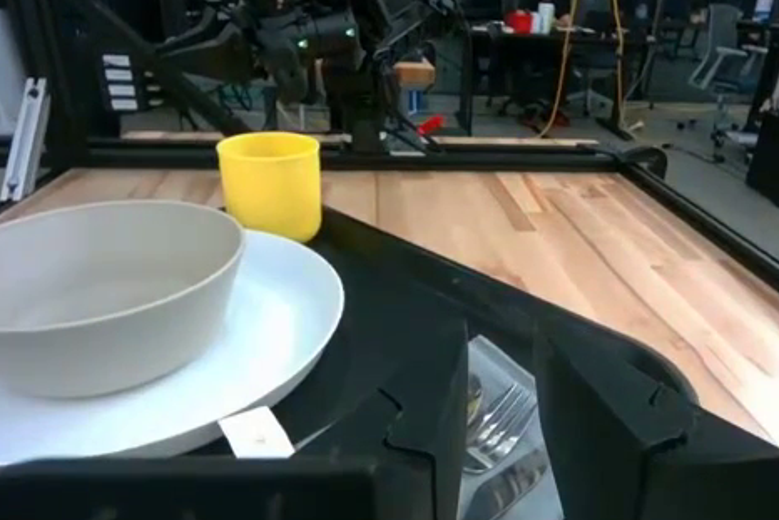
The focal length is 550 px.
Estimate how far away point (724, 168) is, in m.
3.79
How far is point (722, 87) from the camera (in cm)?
436.4
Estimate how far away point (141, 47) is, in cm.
62.6
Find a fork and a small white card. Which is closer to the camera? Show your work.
Fork: at (498, 432), depth ~ 29.9 cm
Small white card: at (256, 435), depth ~ 27.1 cm
Comparison: 27.1 < 29.9
Closer to the camera: small white card
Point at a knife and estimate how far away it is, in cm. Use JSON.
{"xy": [514, 482], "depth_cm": 26.7}
